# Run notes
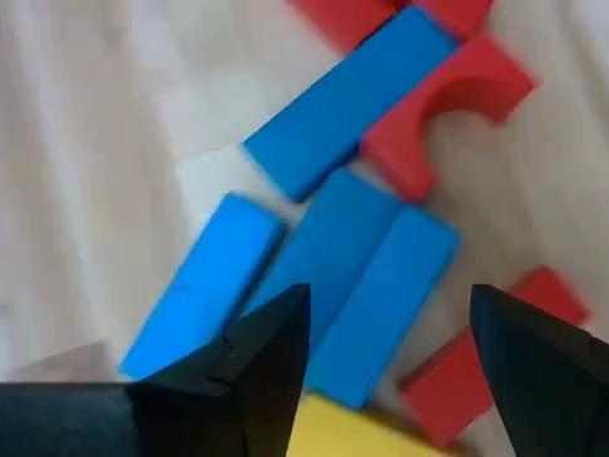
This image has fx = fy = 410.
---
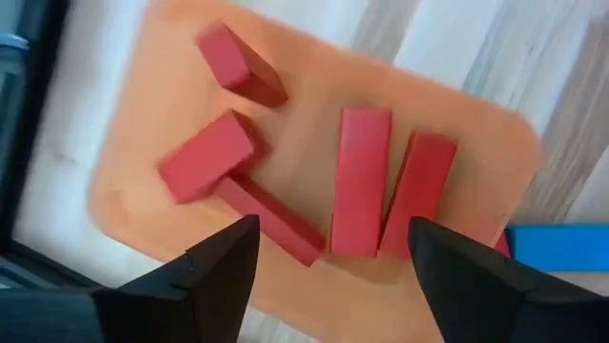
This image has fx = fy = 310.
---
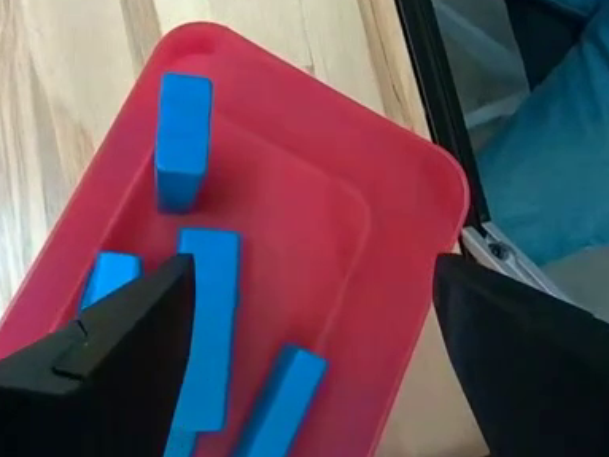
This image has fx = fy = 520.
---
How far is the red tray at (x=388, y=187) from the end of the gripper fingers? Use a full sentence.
Right now, the red tray at (x=388, y=187) is 12.7 centimetres from the gripper tips.
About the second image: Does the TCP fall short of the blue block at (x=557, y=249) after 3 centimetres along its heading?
Yep.
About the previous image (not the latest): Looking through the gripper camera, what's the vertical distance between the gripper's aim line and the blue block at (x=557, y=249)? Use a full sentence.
According to the wrist camera, the blue block at (x=557, y=249) sits relative to the claw's center line at 4.3 centimetres down.
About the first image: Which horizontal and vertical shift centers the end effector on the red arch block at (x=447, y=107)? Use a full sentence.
In the wrist camera view, aligning the jaws with the red arch block at (x=447, y=107) takes a move of 2.7 centimetres to the right and 4.6 centimetres up.
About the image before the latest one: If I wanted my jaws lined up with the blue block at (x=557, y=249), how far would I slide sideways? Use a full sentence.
The sideways correction needed to align the end effector with the blue block at (x=557, y=249) is 13.2 centimetres to the right.
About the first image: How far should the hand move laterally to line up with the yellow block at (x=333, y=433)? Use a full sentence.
Laterally, the yellow block at (x=333, y=433) lies away from the gripper tips by 1.8 centimetres to the left.
